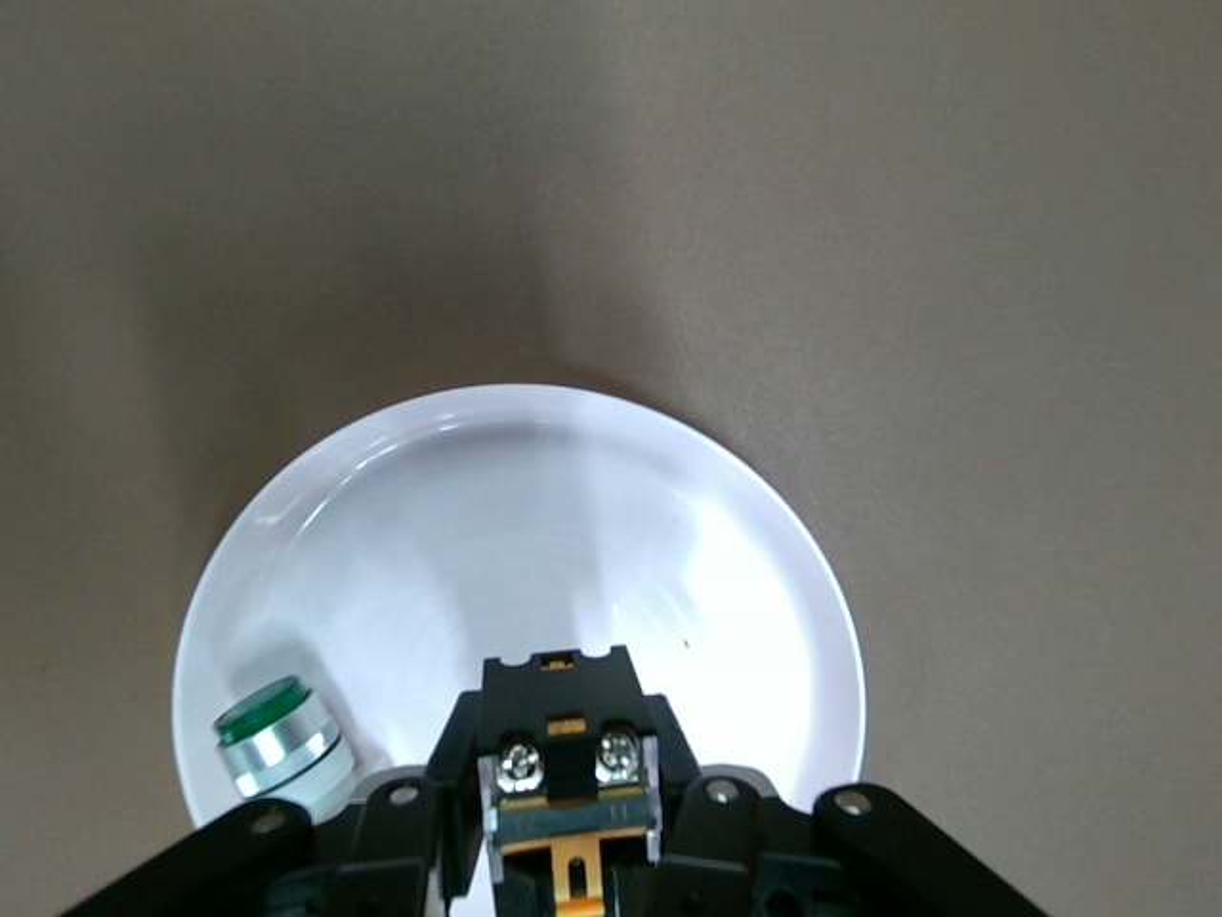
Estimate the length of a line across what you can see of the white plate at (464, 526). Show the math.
Physical size ≈ 16.9 cm
Edge pixels: (190, 609), (839, 591)
Size in the image = √((839 − 190)² + (609 − 591)²) = 649 px
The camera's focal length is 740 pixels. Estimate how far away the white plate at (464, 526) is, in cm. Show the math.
Distance from the camera = focal length × physical size / size in the image = 740 × 16.9 / 649 = 19.3 cm
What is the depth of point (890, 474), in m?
0.210
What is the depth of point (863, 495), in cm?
21.0
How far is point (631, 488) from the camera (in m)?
0.200
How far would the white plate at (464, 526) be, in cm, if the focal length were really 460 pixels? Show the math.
Distance from the camera = focal length × physical size / size in the image = 460 × 16.9 / 649 = 12.0 cm
